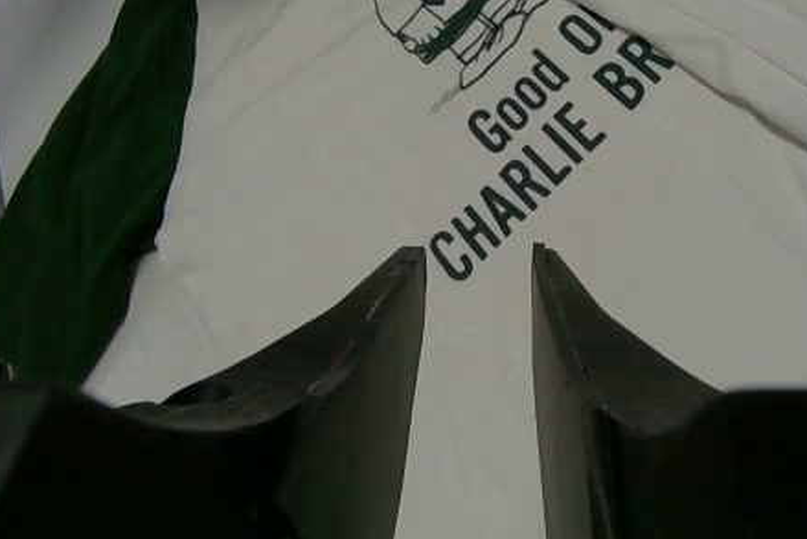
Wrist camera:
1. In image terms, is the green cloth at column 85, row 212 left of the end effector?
Yes.
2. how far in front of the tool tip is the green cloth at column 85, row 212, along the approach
20.3 centimeters.
